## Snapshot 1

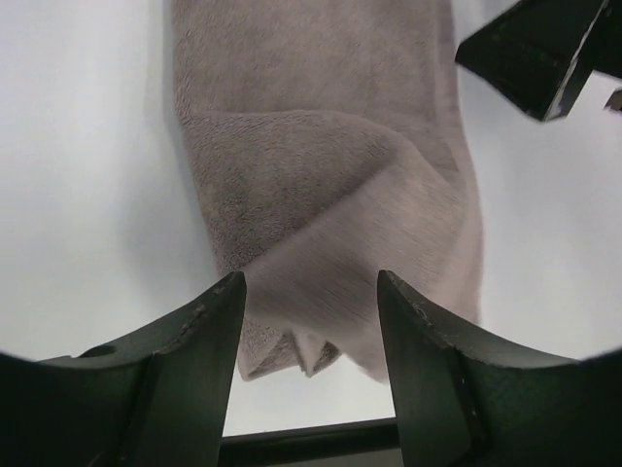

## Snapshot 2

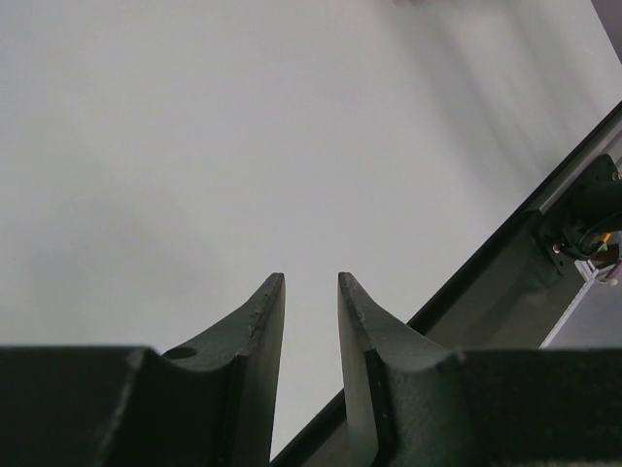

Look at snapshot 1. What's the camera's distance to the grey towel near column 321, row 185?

22.0 cm

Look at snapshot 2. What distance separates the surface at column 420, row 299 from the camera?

38.2 cm

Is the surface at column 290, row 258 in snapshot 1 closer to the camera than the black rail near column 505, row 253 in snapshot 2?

Yes

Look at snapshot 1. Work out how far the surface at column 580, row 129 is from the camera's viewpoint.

32.0 cm

